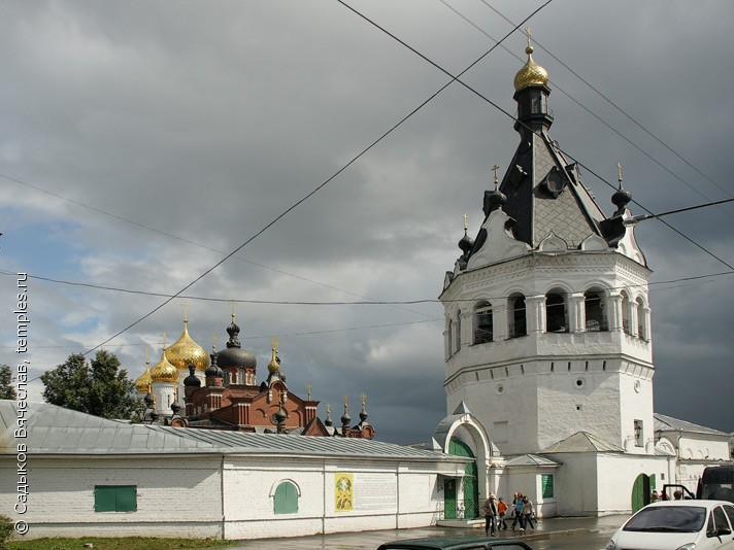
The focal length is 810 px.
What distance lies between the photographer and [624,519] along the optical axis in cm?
2765

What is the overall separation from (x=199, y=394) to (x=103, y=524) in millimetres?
35614

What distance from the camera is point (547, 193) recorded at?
35192 mm

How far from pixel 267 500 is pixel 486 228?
18477mm

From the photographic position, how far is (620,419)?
3155 cm

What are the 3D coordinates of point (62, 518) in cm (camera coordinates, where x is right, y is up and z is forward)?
(-700, -560, 1862)

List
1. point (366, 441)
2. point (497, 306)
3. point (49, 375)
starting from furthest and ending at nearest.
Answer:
point (49, 375) → point (497, 306) → point (366, 441)

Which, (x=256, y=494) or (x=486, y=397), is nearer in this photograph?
(x=256, y=494)

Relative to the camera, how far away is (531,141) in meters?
37.2

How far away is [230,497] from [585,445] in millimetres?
15548

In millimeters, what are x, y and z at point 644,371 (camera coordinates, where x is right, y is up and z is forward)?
(11544, -4005, 33695)

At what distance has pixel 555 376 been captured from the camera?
32.0 meters

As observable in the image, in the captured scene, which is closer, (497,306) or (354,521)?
(354,521)

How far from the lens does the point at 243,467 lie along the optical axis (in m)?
20.0

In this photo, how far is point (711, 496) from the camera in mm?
19661

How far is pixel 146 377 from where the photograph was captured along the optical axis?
205 feet

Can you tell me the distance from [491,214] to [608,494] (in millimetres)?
12532

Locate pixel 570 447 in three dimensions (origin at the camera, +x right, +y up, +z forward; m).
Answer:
(7.65, -6.49, 30.46)

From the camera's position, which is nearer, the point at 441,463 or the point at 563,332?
the point at 441,463

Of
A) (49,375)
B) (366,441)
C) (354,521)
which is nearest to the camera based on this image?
(354,521)

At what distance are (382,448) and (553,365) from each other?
9438mm

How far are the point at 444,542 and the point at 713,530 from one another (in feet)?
20.0

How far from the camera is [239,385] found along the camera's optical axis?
182ft
